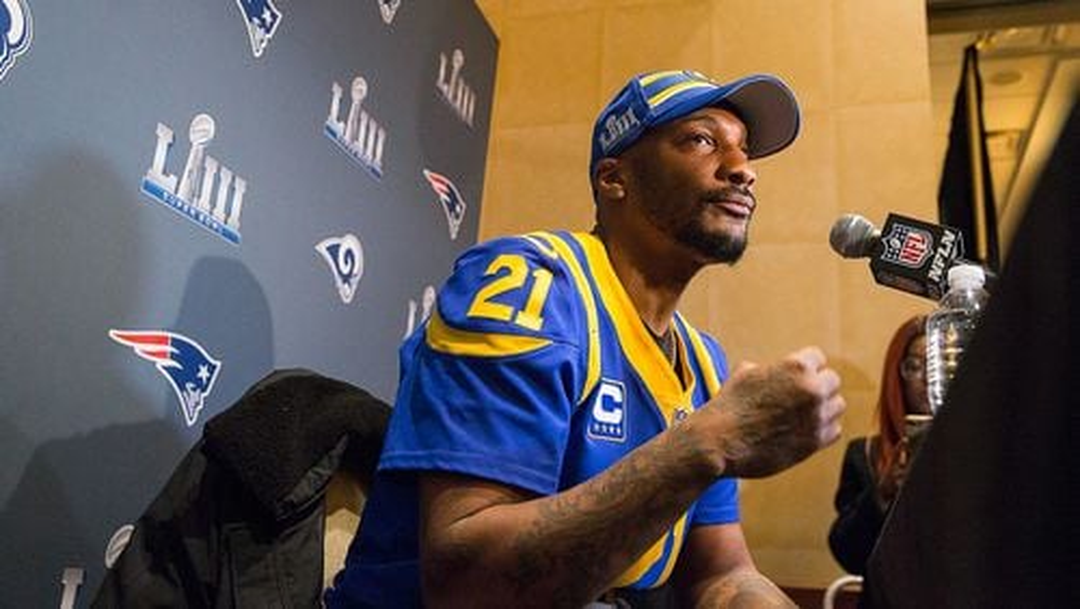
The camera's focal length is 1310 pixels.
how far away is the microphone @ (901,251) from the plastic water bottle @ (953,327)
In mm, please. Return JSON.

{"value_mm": 100}

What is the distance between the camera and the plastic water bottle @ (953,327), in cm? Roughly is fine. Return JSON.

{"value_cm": 141}

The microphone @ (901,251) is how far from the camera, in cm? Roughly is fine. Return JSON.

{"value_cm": 144}

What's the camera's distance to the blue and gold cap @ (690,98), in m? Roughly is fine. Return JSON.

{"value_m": 1.70}

